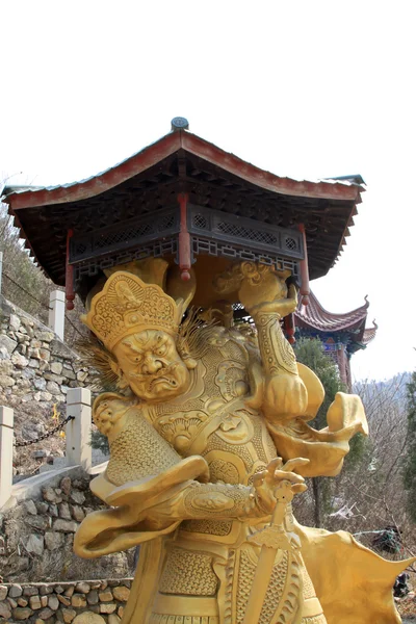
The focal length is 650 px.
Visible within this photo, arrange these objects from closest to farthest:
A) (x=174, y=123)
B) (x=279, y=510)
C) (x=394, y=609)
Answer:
(x=279, y=510)
(x=174, y=123)
(x=394, y=609)

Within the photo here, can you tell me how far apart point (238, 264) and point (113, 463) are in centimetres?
138

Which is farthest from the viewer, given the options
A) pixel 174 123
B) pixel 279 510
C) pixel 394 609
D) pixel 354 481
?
pixel 354 481

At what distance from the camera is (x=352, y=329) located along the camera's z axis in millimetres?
17109

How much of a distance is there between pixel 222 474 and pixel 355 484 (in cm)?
883

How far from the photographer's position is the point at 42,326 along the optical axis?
50.4 feet

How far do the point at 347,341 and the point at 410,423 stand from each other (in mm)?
6360

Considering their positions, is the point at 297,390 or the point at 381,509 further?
the point at 381,509

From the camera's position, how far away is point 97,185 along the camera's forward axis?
11.3 feet

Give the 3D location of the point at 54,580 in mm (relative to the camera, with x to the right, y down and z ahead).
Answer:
(-1740, 3049, 7336)

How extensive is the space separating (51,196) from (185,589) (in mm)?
2160

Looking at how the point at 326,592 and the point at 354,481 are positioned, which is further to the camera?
the point at 354,481

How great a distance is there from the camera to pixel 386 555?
33.7ft

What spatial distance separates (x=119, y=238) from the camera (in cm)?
366

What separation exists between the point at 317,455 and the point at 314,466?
8 centimetres

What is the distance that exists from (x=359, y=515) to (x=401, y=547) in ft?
2.79

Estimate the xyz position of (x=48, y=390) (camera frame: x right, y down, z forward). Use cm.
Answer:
(-372, 183, 1508)

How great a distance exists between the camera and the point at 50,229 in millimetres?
3938

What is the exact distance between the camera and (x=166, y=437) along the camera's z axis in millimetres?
3428

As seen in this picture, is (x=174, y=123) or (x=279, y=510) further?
(x=174, y=123)

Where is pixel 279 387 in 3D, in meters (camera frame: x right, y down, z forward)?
(0.39, 0.41, 3.50)

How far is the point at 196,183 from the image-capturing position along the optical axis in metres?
3.50

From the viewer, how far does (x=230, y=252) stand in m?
3.57
